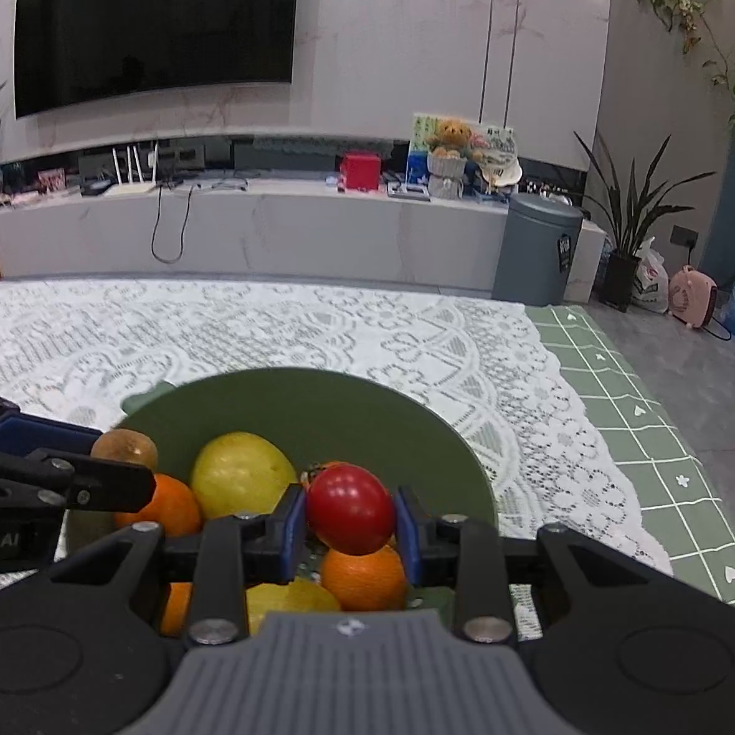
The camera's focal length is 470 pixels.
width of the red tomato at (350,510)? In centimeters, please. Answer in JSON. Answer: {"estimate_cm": 2.5}
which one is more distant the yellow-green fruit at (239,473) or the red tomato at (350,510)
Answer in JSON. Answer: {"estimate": "yellow-green fruit"}
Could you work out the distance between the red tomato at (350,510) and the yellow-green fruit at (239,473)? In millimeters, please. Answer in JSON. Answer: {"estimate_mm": 120}
